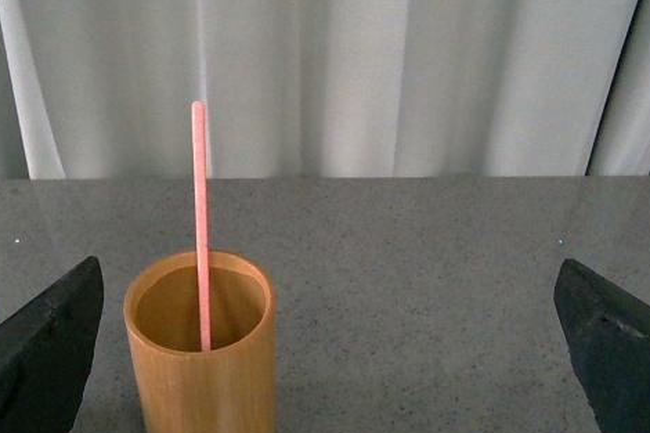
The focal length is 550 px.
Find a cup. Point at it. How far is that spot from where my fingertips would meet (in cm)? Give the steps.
Where the fingertips would meet: pixel (316, 273), depth ≈ 10.0 cm
Cup: pixel (206, 401), depth ≈ 28.0 cm
Ahead = object depth − fingertip depth = 28.0 − 10.0 = 18.0 cm
Right of the fingertips ≈ -4.2 cm
Down from the fingertips ≈ 10.6 cm
Total distance = √(ahead² + right² + down²) = √(18.0² + (-4.2)² + 10.6²) = 21.3 cm
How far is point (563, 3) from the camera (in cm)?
54.2
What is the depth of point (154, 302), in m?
0.318
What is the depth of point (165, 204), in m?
0.594
